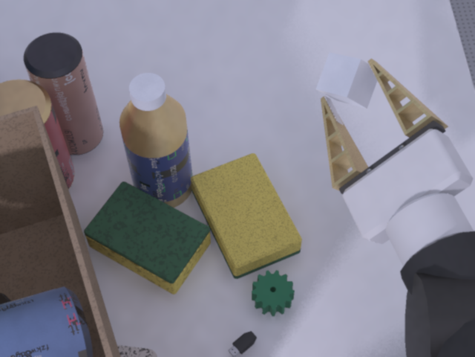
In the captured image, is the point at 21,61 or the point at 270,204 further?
the point at 21,61

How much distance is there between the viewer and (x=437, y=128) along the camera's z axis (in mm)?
658

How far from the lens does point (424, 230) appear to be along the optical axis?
618mm

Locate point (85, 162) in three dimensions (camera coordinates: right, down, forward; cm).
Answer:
(-15.4, -1.6, 83.1)

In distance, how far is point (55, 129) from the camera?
0.738 m

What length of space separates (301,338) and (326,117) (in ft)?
0.648

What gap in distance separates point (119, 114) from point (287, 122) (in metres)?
0.177

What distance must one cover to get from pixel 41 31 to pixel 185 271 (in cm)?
35.1

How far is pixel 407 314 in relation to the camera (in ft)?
2.084

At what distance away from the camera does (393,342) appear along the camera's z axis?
2.393 feet

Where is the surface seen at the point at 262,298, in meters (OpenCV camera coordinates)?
(0.022, 0.108, 0.735)

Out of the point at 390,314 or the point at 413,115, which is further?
the point at 390,314

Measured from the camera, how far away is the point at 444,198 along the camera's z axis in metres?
0.632

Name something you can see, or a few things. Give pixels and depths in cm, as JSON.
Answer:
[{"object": "plug", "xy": [243, 343], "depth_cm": 72.4}, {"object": "gear", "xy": [272, 293], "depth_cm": 73.7}]

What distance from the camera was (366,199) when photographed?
671 mm

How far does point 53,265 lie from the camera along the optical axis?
76.7 centimetres

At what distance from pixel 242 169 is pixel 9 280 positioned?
0.242 m

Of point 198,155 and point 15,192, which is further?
point 198,155
